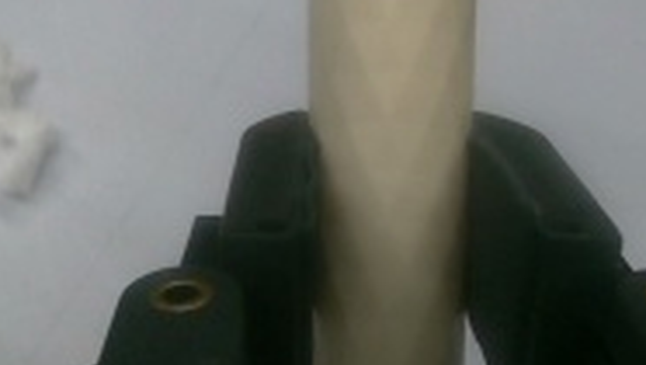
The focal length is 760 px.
closer to camera: pixel <258, 147> or pixel <57, 269>? Format: JSON
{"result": "pixel <258, 147>"}
Could you figure out which of pixel <248, 272> and pixel <633, 50> is farther away? Format: JSON
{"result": "pixel <633, 50>"}
Quick check: how far is pixel <8, 172> from pixel <57, 269>? Use centimeters. Format: JSON
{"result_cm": 4.3}
